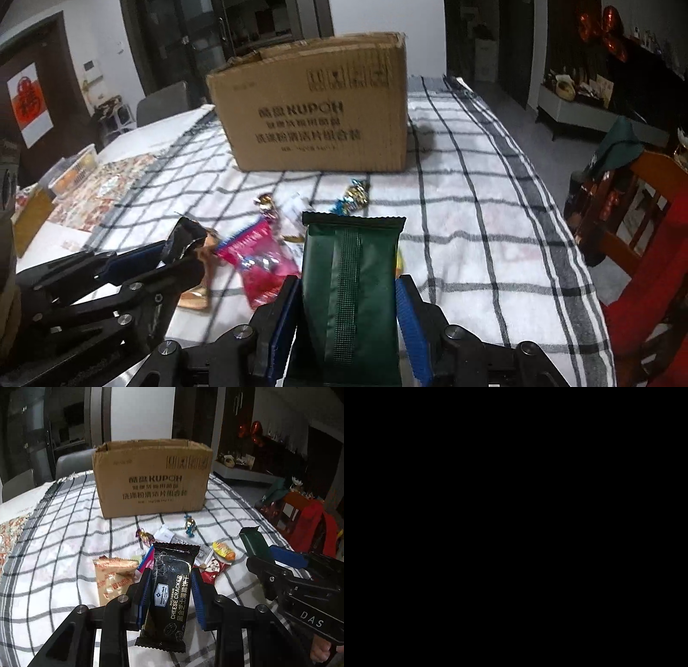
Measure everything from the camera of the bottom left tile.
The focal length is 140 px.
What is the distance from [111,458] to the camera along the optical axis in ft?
0.704

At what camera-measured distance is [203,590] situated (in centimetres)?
8.3

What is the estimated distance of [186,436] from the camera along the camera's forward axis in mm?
3086

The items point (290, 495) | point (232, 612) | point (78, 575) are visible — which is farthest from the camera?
point (290, 495)

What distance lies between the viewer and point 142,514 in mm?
317

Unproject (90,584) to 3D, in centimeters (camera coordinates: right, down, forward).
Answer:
(-12.3, 8.5, 17.9)

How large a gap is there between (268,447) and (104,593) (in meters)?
3.316

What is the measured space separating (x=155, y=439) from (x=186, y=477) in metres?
0.166

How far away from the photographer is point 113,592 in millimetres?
149

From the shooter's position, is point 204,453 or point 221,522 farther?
point 221,522

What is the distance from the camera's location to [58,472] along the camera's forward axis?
547mm

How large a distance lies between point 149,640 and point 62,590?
6.92 inches

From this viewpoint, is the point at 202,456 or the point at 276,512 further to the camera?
the point at 276,512

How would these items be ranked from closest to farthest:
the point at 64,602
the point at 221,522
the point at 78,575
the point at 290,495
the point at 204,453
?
the point at 64,602
the point at 78,575
the point at 204,453
the point at 221,522
the point at 290,495

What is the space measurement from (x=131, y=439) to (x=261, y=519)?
51.66 inches

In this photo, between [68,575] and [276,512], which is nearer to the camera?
[68,575]

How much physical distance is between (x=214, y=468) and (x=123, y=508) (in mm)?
2488

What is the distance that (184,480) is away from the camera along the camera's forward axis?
0.909 ft

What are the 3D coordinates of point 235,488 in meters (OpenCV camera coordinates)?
(1.099, -0.676, 2.274)

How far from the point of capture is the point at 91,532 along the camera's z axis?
0.265 metres

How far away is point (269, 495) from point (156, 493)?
47.1 centimetres

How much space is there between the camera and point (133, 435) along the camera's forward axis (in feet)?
3.723

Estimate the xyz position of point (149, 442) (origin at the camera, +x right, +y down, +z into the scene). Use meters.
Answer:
(-0.060, -0.223, 0.331)
